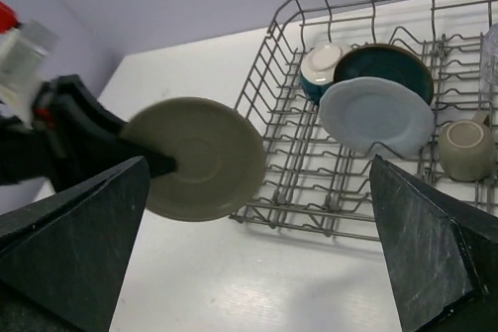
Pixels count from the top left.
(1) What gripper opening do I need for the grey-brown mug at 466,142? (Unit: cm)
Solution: 6 cm
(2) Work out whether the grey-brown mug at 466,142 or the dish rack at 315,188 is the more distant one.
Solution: The dish rack
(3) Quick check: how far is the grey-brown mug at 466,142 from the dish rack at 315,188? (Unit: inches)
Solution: 9 in
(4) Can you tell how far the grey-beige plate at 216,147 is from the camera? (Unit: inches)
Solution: 15 in
